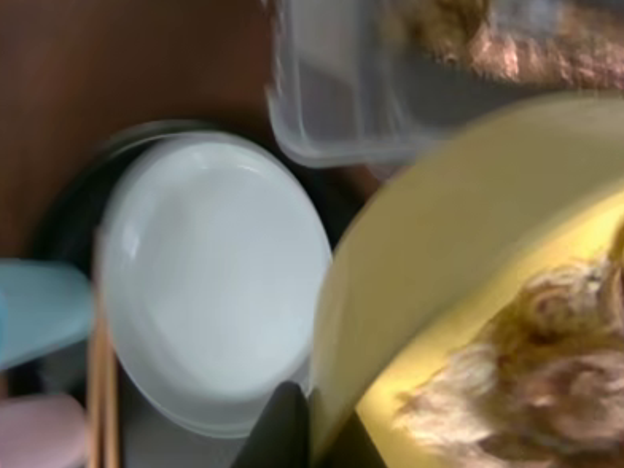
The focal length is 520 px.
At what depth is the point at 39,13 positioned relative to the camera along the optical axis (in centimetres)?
41.6

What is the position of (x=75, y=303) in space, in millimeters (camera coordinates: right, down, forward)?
(-178, 52, 388)

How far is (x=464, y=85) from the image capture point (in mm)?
264

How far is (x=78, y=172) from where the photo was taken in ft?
1.28

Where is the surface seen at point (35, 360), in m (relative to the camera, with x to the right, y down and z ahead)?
(-0.230, 0.105, 0.428)

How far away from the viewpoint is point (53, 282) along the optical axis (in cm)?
37.6

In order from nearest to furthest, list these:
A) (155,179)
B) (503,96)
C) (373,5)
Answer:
1. (503,96)
2. (373,5)
3. (155,179)

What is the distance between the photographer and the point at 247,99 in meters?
0.33

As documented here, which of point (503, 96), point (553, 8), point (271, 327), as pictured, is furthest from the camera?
point (271, 327)

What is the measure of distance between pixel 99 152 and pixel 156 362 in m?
0.16

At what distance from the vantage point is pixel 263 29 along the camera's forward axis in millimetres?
323

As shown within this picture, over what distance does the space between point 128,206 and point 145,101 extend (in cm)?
7.7

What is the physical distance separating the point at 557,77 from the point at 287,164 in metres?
0.15

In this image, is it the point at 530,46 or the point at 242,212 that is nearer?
the point at 530,46

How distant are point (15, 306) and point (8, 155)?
0.17 m

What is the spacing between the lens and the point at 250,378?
333 mm

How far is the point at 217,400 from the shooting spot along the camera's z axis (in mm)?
342

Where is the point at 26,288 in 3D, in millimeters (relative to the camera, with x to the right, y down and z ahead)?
(-197, 38, 354)

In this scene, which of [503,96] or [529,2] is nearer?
[529,2]

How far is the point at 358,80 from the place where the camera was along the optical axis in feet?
0.94

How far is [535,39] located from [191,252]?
24.0cm

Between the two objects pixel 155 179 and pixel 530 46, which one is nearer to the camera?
pixel 530 46

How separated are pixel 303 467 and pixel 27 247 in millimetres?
415
